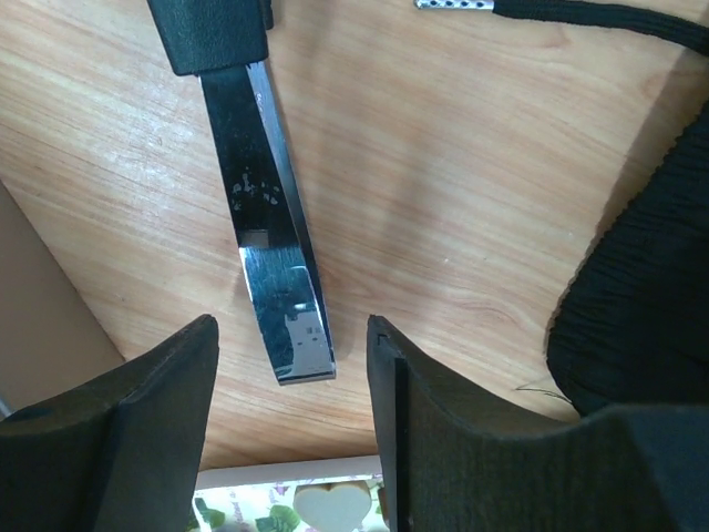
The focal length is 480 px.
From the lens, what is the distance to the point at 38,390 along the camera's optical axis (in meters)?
0.126

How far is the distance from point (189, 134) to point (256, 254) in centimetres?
4.1

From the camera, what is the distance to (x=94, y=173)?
140mm

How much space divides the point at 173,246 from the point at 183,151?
0.032 metres

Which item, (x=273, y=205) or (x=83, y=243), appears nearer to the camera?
(x=273, y=205)

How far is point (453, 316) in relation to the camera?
168 millimetres

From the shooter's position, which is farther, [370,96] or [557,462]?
[370,96]

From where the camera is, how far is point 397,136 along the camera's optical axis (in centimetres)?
14.1

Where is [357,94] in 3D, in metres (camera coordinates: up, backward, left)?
(0.048, -0.135, -0.001)

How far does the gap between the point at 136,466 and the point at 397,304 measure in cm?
10.5

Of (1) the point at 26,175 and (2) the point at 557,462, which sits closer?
(2) the point at 557,462

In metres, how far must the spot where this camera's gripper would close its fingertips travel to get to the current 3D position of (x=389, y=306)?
0.036

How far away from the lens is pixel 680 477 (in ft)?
0.107

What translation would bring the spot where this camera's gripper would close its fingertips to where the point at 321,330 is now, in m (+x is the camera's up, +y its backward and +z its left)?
(-0.002, -0.001, -0.009)

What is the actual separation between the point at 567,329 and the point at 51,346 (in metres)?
0.166

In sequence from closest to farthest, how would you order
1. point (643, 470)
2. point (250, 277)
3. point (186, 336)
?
point (643, 470) < point (186, 336) < point (250, 277)

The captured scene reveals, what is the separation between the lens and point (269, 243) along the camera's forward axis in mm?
134

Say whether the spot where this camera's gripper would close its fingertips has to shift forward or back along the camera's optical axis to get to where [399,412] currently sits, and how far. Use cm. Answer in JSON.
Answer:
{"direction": "back", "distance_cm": 5.7}

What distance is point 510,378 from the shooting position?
0.180 m

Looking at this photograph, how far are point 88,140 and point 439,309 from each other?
0.125 meters

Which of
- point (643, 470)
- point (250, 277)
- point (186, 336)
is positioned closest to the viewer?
point (643, 470)

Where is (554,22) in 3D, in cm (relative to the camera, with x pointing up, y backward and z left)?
(6.5, -13.0, -5.3)

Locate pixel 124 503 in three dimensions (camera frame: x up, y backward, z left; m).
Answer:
(-0.036, -0.069, 0.035)

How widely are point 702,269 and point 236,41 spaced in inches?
5.58

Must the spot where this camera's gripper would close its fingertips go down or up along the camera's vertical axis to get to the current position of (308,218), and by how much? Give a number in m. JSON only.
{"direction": "up", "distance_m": 0.034}

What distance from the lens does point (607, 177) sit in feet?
0.490

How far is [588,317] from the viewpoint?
16.1cm
